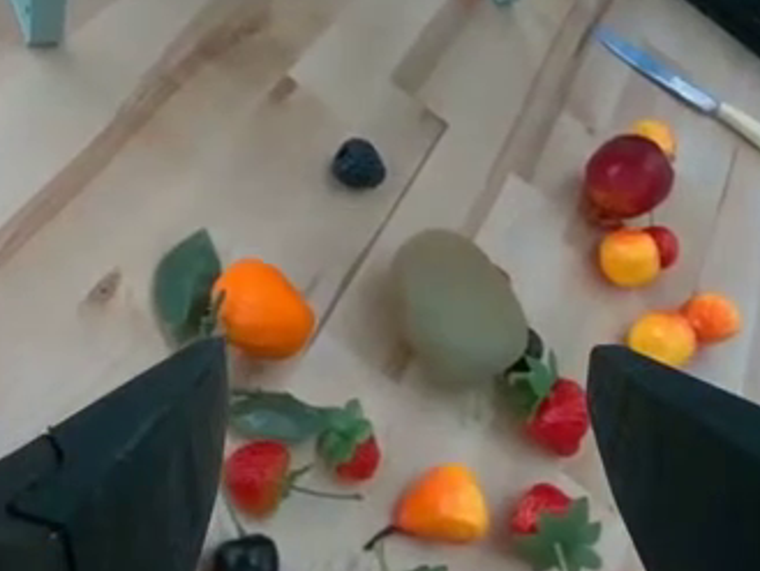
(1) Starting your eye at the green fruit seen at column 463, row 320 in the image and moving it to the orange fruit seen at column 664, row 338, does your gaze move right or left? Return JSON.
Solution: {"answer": "right"}
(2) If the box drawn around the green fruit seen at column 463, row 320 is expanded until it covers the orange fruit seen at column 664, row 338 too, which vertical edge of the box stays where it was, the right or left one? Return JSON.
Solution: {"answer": "left"}
